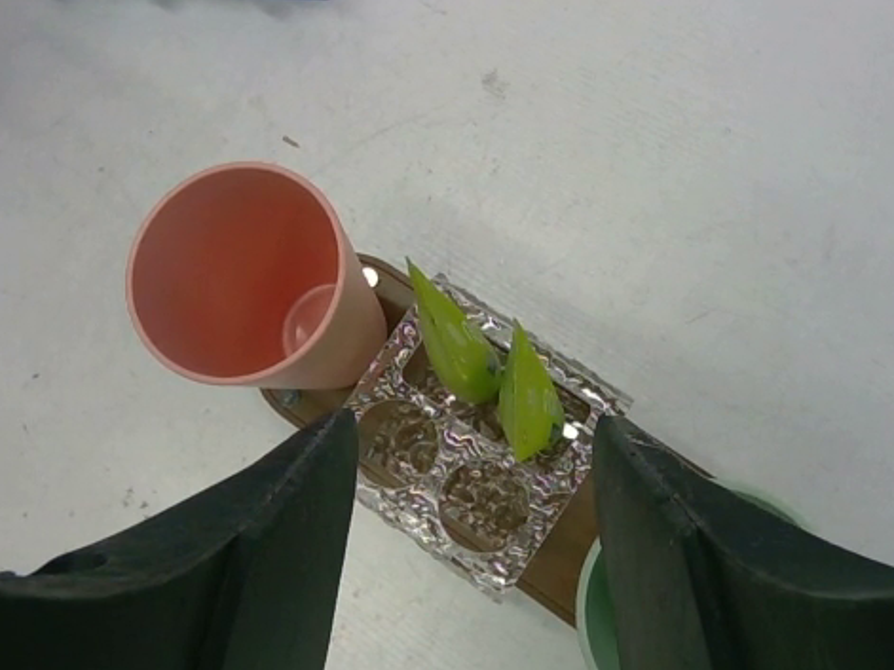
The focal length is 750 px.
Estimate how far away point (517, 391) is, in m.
0.255
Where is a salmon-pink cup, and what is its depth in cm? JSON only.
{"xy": [251, 293], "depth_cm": 37.0}
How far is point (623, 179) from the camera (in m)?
0.433
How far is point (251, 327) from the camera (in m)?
0.375
